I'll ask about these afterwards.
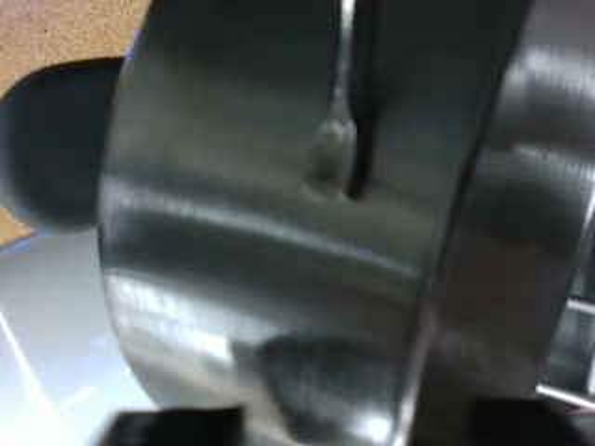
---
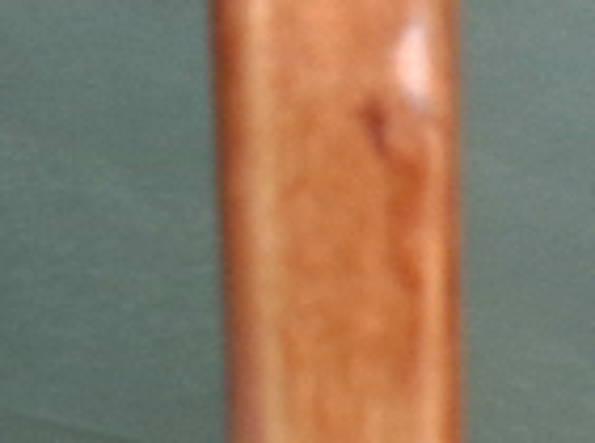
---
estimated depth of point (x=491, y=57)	14.5 in
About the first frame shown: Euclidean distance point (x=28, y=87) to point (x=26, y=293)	2.2 in
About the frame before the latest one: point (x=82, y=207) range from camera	5.2 in
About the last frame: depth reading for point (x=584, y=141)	14.7 in
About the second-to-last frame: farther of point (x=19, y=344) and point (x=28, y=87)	point (x=19, y=344)
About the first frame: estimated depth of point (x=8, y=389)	5.5 in
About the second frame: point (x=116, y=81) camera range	14.8 in
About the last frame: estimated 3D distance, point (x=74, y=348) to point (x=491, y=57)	6.1 in
